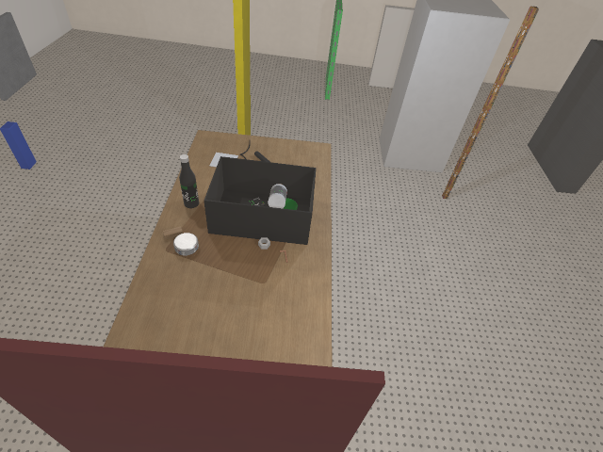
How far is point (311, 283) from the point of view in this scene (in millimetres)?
1344

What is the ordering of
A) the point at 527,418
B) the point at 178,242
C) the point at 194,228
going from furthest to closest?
1. the point at 527,418
2. the point at 194,228
3. the point at 178,242

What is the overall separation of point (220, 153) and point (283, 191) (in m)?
0.540

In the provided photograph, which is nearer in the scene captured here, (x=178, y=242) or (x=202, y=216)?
(x=178, y=242)

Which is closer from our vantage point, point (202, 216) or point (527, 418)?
point (202, 216)

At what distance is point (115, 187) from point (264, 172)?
147.0cm

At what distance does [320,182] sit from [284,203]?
385mm

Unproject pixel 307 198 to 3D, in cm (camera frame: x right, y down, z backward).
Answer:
(2.6, -11.8, -163.5)

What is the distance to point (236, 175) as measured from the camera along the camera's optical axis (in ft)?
5.174

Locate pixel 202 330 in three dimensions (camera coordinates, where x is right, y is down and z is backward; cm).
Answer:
(-30.6, 32.3, -118.6)

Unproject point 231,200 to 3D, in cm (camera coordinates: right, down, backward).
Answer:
(-29.0, -10.7, -159.6)

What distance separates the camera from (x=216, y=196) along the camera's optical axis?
150.3cm

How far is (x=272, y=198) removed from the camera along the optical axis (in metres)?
1.389

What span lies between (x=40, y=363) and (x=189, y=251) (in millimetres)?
765

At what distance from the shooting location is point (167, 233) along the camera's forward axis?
1.417 meters

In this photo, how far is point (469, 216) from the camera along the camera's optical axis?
2.662 metres

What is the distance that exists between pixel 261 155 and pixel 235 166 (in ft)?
0.887

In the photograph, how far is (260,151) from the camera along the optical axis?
1.856 meters

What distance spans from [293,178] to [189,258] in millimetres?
515

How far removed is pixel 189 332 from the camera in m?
1.178

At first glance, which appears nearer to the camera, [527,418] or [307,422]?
[307,422]

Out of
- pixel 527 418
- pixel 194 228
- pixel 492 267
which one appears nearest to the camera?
pixel 194 228

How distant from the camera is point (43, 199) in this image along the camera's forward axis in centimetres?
242.4
